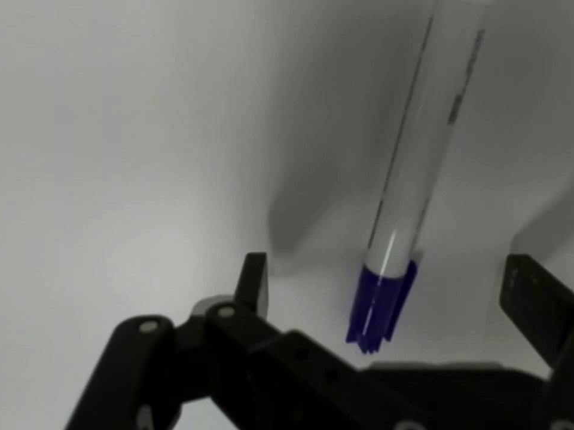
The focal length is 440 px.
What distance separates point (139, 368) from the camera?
9.4 cm

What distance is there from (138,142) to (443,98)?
10.3cm

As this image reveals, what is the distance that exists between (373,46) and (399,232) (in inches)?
2.53

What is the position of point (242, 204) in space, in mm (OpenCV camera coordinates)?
(-16, -4, 163)

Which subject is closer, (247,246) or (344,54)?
(344,54)

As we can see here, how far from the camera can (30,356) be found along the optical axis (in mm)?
215

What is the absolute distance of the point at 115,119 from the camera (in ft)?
0.498

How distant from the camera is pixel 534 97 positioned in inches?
5.34

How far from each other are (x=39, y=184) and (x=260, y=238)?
0.084 m

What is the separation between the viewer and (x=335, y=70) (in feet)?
0.451

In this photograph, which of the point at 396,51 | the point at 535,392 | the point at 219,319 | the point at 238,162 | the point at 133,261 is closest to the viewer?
the point at 535,392

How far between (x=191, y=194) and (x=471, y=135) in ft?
0.329

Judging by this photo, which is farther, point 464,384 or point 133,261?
point 133,261

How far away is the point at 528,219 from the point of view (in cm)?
15.6

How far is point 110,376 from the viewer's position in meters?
0.093

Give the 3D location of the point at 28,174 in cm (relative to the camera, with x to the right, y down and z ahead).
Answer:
(-9.4, -1.5, 16.5)

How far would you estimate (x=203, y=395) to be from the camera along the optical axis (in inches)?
4.63

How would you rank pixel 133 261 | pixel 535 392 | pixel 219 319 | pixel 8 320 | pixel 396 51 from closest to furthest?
1. pixel 535 392
2. pixel 219 319
3. pixel 396 51
4. pixel 133 261
5. pixel 8 320

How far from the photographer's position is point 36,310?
0.199 metres

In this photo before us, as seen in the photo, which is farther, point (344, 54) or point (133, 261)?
point (133, 261)

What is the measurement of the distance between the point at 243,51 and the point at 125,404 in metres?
0.103

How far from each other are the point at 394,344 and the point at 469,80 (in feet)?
0.374

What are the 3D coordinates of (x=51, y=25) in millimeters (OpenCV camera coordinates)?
(-72, -59, 139)
